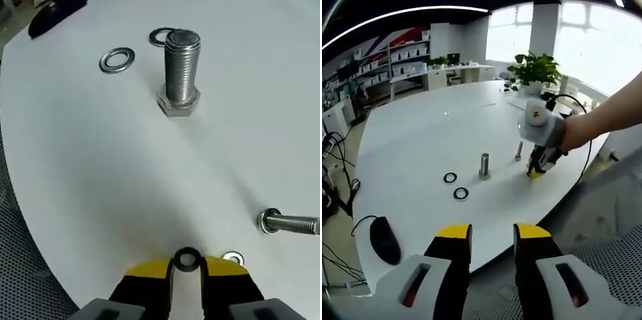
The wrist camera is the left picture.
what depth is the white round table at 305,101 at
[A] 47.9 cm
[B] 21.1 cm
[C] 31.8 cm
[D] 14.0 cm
[D] 14.0 cm
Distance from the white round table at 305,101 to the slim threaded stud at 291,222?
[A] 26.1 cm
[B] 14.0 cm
[B] 14.0 cm
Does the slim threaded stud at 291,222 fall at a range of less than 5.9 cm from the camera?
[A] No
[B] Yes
[A] No
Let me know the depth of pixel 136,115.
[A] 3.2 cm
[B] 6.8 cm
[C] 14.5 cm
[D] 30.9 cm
[C] 14.5 cm
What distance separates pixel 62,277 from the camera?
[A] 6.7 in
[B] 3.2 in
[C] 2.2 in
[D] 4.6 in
[D] 4.6 in
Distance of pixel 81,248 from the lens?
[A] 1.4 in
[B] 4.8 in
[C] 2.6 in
[B] 4.8 in
